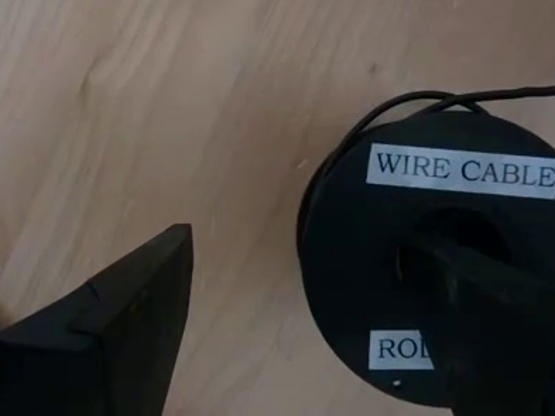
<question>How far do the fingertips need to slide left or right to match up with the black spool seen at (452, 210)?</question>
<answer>Right 0.034 metres</answer>
